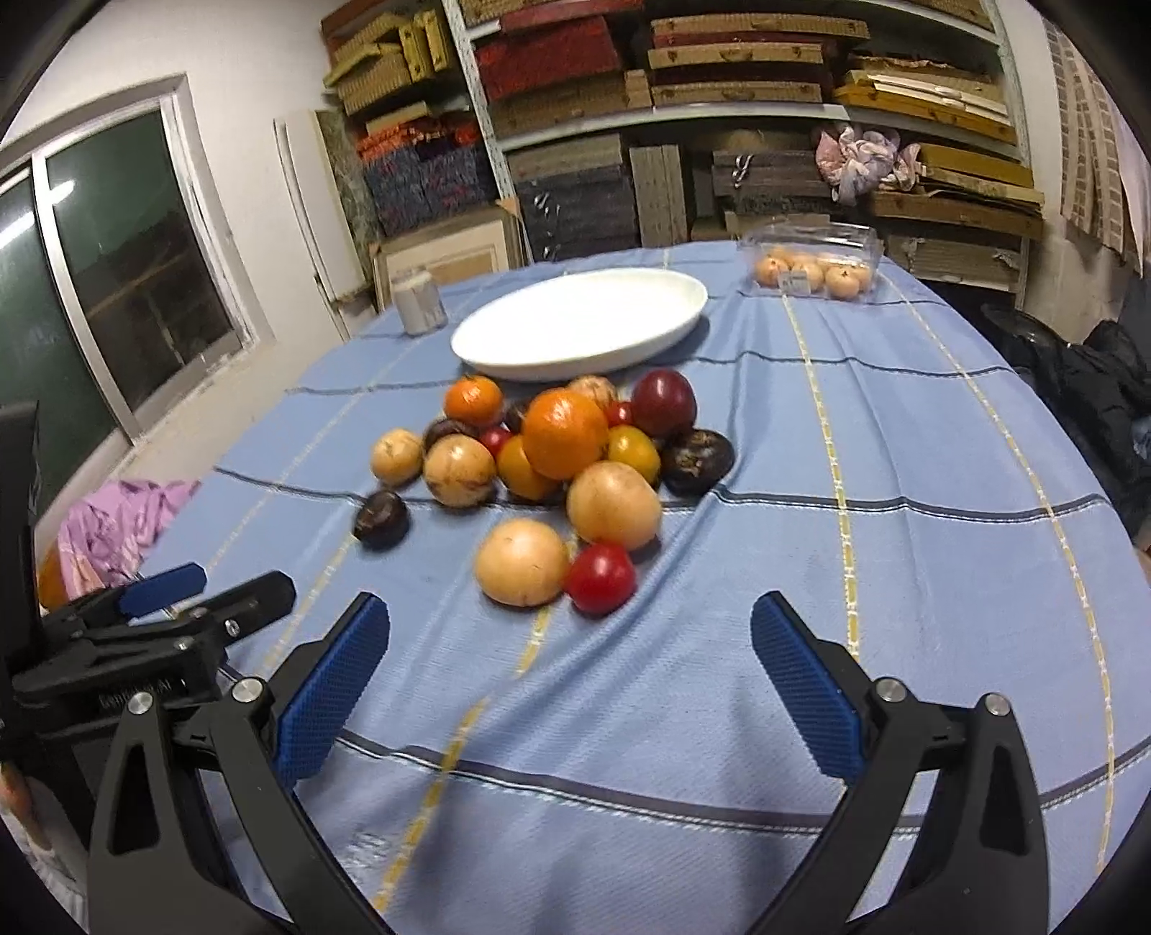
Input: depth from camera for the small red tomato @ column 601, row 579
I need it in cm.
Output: ~18.9 cm
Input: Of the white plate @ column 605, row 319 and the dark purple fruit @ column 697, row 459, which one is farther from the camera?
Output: the white plate
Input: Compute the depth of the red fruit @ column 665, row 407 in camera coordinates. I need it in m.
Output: ~0.239 m
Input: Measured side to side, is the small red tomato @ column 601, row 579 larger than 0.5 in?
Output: yes
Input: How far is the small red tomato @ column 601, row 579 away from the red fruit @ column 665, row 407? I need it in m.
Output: ~0.104 m
